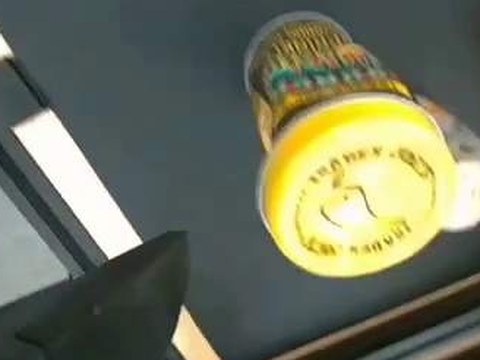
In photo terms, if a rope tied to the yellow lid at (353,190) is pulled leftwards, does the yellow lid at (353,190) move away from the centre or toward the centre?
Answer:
toward the centre
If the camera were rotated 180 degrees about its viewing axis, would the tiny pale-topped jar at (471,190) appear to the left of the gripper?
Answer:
yes
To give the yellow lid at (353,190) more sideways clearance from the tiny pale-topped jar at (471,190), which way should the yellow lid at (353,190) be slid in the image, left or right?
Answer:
left
